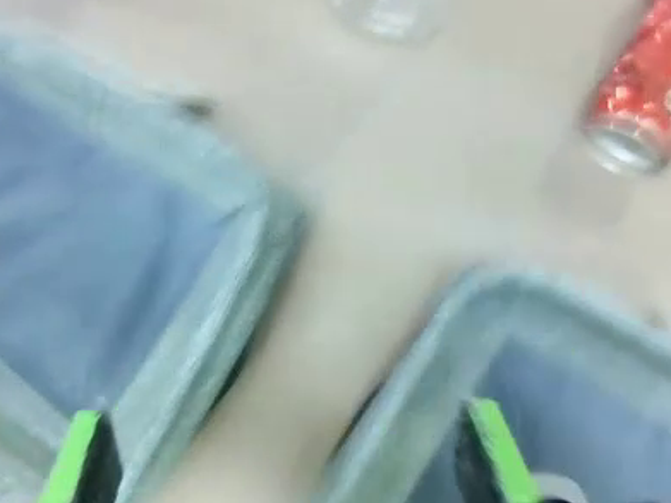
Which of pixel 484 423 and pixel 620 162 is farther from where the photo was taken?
pixel 620 162

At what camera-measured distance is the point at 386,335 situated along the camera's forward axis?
33.6 centimetres

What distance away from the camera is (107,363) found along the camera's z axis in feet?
1.124

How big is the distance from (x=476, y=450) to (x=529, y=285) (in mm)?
142

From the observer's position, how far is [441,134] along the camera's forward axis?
13.40 inches

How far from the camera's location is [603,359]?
314mm

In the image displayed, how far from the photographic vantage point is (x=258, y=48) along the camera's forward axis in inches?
13.83

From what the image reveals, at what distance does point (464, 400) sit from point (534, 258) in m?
0.086

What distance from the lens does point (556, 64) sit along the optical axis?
0.338m

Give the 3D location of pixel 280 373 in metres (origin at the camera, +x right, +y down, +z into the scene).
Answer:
(-0.030, 0.068, 0.340)

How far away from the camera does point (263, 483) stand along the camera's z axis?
0.337 m

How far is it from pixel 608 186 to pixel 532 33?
98 mm

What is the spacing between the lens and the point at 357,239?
0.341m

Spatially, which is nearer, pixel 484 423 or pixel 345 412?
pixel 484 423

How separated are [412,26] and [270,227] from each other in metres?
0.164

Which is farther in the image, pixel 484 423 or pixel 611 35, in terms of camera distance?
pixel 611 35

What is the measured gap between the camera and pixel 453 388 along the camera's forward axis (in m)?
0.321

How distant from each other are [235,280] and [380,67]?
164mm

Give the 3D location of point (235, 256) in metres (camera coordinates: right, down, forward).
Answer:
(-0.040, 0.002, 0.251)

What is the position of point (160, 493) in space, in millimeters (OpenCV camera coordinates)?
(-102, 145, 342)

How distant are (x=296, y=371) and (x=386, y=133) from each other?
0.141 meters
